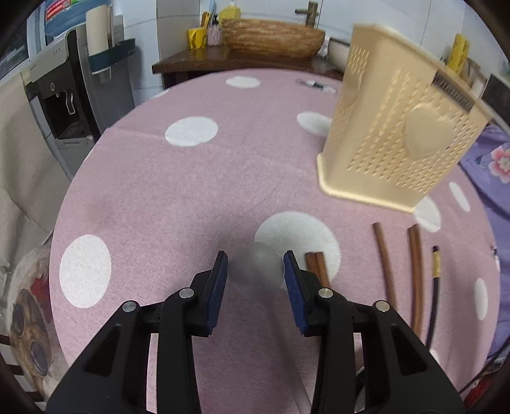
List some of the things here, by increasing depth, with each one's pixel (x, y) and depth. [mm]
brown wooden chopstick: [388, 274]; 133 mm
brown wooden chopstick: [315, 261]; 136 mm
white bowl: [338, 49]; 445 mm

